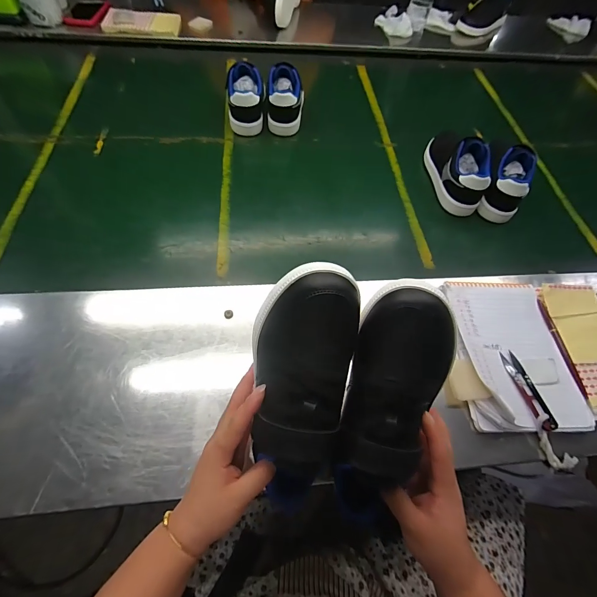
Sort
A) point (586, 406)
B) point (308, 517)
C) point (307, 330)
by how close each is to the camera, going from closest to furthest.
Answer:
1. point (307, 330)
2. point (586, 406)
3. point (308, 517)

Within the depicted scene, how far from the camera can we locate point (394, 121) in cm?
116.7

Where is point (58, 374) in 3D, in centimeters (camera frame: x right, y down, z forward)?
(-29.5, 9.3, 39.3)

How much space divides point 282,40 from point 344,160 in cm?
48.9

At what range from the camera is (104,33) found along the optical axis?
0.813 meters

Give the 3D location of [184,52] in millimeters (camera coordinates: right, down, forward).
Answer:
(-302, -652, 845)

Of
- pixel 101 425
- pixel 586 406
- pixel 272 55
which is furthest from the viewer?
pixel 272 55

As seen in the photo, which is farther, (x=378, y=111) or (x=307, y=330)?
(x=378, y=111)

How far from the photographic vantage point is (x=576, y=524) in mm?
959

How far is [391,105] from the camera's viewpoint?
1.142 metres

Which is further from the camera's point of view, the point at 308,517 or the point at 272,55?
the point at 272,55

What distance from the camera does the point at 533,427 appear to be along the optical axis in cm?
39.5

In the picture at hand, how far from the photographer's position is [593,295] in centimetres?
49.6

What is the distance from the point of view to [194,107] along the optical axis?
3.113ft

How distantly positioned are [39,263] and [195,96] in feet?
2.307

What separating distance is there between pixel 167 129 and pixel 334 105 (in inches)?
19.97

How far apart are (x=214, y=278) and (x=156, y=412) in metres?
0.216

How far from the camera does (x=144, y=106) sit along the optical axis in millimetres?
872

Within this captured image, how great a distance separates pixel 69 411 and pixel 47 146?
1.755 ft

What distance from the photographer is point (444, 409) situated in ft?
1.375

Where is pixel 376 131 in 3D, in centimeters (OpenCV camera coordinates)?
(17.9, -38.1, 72.9)

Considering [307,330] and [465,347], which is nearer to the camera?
[307,330]

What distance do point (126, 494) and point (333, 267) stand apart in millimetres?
324
